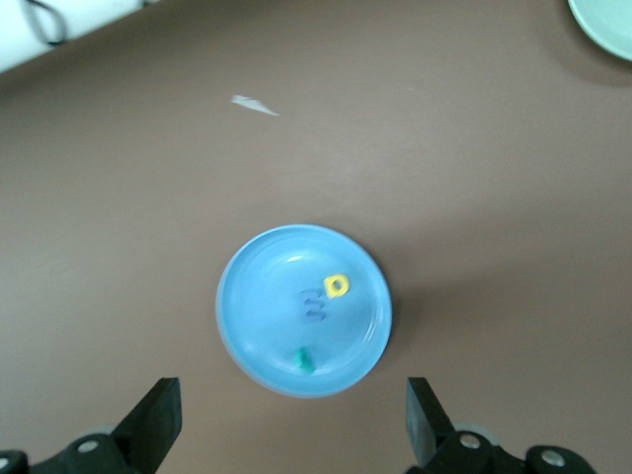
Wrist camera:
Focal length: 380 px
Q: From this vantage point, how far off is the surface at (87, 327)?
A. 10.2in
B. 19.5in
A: B
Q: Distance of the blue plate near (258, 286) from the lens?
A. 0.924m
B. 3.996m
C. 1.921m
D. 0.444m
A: D
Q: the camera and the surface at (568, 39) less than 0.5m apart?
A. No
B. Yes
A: B
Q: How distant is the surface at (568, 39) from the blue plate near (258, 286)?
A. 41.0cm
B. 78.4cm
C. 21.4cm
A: A
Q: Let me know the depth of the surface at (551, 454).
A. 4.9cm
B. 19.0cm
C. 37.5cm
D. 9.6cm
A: D
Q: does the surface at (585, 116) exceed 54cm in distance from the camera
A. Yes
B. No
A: B
